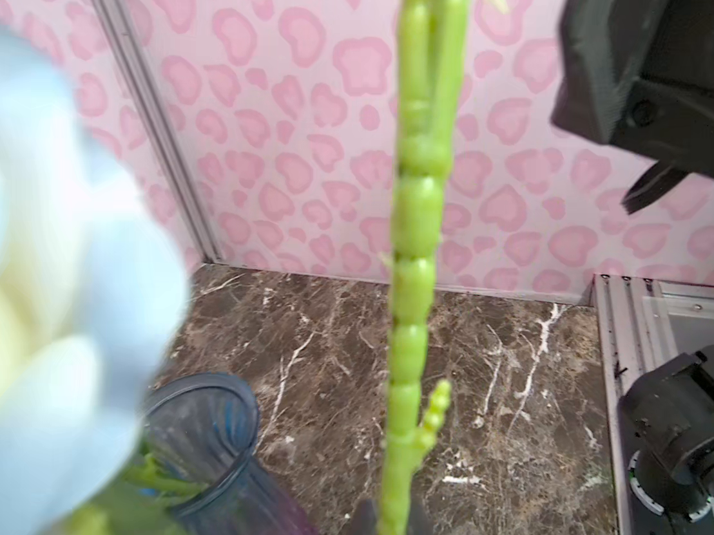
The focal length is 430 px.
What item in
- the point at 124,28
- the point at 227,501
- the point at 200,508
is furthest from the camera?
the point at 124,28

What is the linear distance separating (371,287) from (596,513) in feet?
1.432

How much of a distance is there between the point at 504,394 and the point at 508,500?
0.127 meters

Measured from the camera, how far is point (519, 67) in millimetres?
541

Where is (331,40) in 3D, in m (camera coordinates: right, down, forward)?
(-0.033, -0.293, 0.610)

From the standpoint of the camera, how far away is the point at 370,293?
725mm

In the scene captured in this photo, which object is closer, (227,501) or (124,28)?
(227,501)

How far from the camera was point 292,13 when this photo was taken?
609 millimetres

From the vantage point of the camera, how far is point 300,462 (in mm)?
509

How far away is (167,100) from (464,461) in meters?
0.702

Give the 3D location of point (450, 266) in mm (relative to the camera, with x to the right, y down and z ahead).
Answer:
(167, 0, 756)

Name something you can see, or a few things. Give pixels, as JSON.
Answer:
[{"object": "purple-tinted ribbed glass vase", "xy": [245, 532]}]

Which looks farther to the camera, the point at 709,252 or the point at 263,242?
the point at 263,242

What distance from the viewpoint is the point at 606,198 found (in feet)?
1.953

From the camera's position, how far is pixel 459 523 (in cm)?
42.5

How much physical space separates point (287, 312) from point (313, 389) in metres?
0.166

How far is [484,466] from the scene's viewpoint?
46.5cm

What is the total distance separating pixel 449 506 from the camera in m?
0.439
